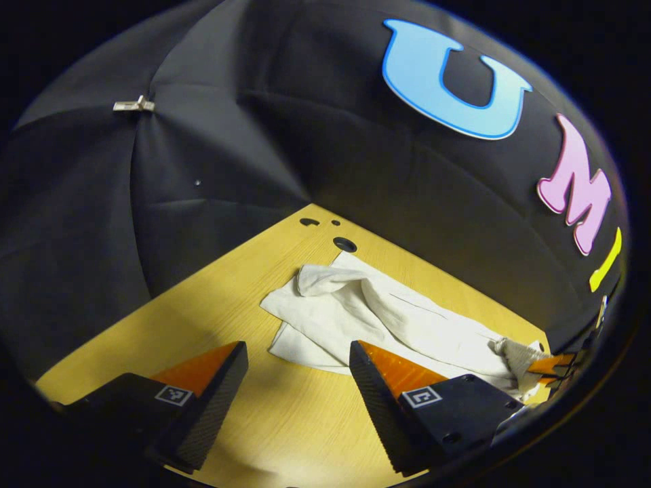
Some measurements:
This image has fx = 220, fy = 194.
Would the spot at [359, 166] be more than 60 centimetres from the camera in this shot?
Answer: No.
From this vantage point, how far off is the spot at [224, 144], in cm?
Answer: The depth is 42.3 centimetres.
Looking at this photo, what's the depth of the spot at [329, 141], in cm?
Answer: The spot at [329, 141] sits about 42.4 centimetres away.
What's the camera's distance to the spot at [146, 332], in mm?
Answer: Depth: 158 millimetres.
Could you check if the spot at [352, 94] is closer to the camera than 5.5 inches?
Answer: No.
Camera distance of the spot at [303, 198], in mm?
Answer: It's roughly 556 millimetres from the lens.
